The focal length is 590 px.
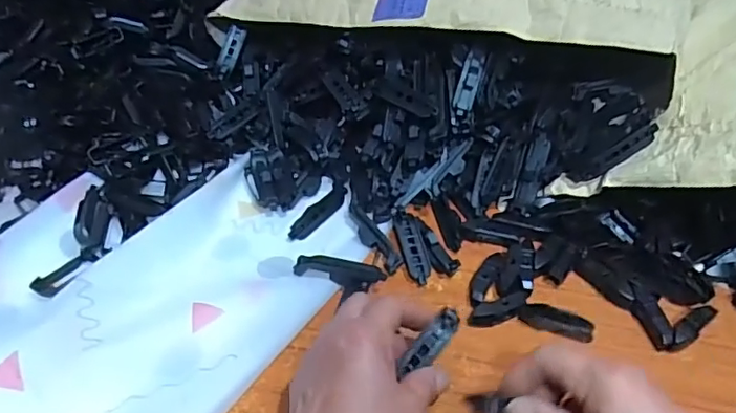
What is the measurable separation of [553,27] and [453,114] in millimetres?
107

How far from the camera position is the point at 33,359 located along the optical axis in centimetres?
39.7

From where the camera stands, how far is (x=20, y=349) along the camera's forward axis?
0.397 metres

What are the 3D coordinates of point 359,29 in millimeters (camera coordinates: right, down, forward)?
(-9, -172, 575)

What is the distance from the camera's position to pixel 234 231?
52.2 cm

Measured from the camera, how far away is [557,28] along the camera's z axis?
0.480 meters

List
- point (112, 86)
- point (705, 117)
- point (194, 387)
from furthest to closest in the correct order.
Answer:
point (112, 86), point (705, 117), point (194, 387)

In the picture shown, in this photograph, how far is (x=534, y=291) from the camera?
1.555ft

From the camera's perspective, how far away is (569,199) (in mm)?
515

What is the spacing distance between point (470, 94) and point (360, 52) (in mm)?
127

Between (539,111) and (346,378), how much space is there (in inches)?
12.73

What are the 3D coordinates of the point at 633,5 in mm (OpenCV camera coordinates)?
(214, -161, 475)

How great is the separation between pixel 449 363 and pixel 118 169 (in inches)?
13.39

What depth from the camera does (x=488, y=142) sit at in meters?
0.542

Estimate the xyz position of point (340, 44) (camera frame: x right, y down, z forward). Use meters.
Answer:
(-0.027, -0.159, 0.581)

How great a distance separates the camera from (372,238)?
1.645ft

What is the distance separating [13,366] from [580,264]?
429mm

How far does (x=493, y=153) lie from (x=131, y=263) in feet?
1.061

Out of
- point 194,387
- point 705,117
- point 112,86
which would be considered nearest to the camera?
point 194,387

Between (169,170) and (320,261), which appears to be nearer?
(320,261)

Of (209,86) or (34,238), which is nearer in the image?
(34,238)

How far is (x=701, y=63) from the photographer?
509 millimetres

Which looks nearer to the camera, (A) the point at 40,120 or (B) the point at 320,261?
(B) the point at 320,261
